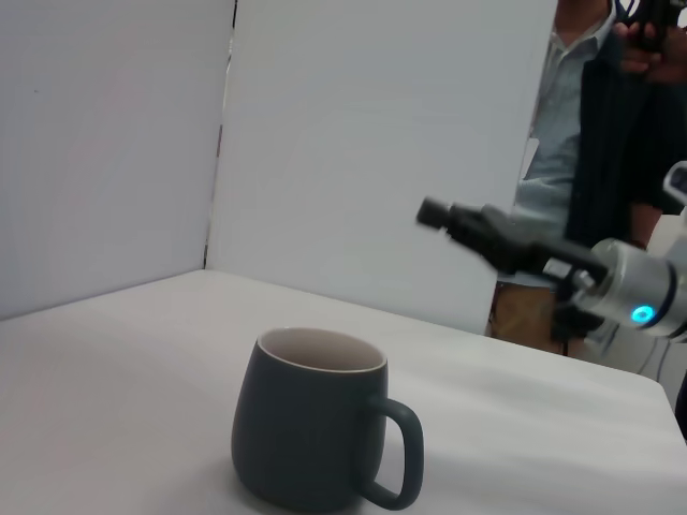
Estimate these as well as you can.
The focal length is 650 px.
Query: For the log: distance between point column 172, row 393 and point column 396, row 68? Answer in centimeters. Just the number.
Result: 51.2
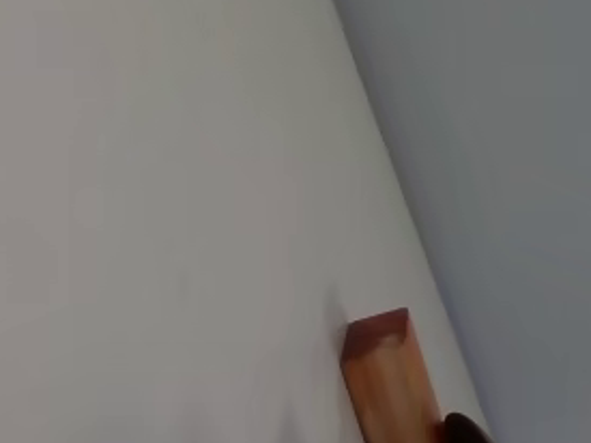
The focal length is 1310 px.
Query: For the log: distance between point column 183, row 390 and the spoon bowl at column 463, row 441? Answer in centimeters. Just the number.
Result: 12.6
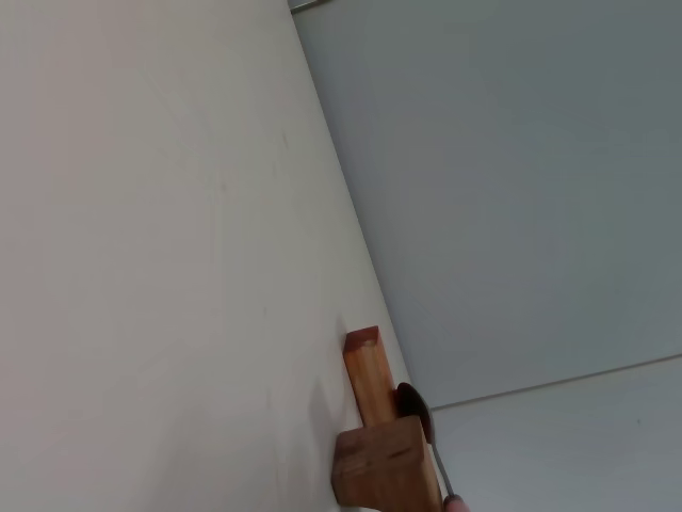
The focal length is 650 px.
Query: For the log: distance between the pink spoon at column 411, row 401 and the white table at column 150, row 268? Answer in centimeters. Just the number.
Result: 18.2
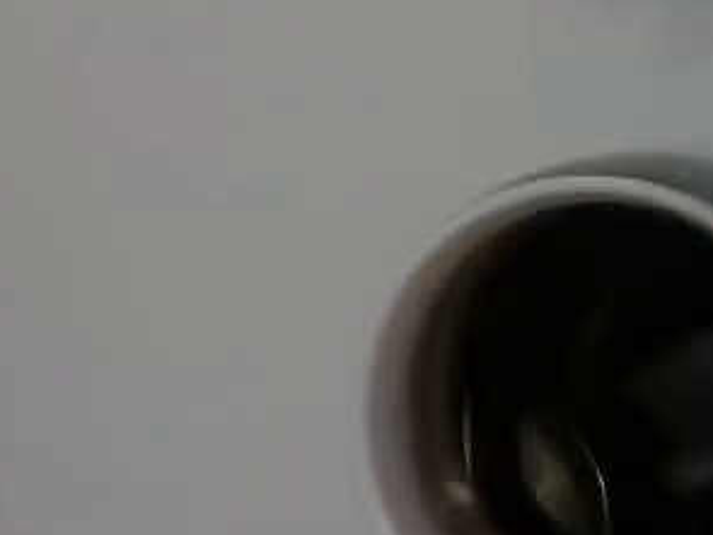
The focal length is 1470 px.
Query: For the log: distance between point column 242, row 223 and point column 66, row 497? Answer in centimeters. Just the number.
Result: 8.2
